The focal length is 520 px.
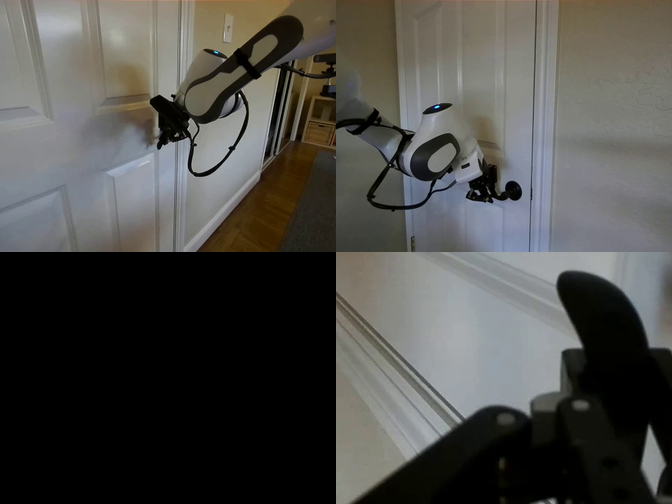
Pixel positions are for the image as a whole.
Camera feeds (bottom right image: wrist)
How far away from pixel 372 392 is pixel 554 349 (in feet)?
1.06

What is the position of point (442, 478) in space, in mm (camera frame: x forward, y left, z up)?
(101, 11, -19)

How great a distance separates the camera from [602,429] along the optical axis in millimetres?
116

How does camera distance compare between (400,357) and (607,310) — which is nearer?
(607,310)

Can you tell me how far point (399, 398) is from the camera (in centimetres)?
49.3

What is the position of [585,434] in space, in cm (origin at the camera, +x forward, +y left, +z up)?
(11.2, -1.7, -1.2)

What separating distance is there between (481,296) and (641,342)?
204 millimetres

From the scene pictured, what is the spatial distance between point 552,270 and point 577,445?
0.18 metres

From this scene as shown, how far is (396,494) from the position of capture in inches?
3.83

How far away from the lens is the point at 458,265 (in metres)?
0.37

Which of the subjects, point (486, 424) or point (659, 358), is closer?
point (486, 424)

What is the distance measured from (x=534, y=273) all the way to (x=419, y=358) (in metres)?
0.20

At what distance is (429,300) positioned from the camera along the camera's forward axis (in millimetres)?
427

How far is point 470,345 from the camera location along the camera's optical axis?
37.2cm

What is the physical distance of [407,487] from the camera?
0.325 feet

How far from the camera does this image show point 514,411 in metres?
0.12

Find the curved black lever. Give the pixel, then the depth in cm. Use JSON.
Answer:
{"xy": [603, 312], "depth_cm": 15.9}

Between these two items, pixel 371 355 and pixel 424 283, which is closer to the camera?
pixel 424 283
